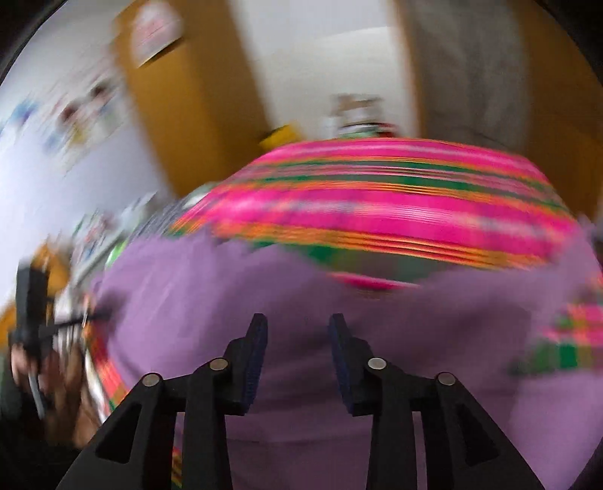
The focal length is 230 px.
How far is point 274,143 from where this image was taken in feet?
4.576

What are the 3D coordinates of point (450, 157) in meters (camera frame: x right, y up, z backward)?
(0.307, 0.206, -0.369)

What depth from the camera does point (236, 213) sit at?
1.257 ft

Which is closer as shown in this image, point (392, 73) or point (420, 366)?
point (420, 366)

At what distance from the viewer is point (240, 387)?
0.067 meters

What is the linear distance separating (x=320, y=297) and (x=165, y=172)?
1.607m

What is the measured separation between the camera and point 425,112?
0.971m

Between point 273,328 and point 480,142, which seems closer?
point 273,328

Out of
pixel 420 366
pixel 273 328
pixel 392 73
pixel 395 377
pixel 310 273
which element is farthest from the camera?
pixel 392 73

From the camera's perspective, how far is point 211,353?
178mm

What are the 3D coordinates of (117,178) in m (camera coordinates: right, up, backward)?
(-1.364, 0.598, -1.259)

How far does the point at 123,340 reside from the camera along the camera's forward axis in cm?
22.5

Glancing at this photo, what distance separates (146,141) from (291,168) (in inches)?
65.43

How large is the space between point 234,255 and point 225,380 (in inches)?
6.66

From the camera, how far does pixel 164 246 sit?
12.58 inches

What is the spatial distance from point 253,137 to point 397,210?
1353mm

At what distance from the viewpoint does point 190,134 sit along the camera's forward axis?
3.558 ft

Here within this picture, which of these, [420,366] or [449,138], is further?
[449,138]

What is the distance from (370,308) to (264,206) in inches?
10.67

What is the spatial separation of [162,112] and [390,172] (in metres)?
1.332

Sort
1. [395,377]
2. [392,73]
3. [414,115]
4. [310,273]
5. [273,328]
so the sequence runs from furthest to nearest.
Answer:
1. [414,115]
2. [392,73]
3. [310,273]
4. [273,328]
5. [395,377]

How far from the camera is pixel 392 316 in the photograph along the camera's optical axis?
0.149 m

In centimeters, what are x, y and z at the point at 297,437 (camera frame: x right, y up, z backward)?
(-0.2, -11.3, -11.5)
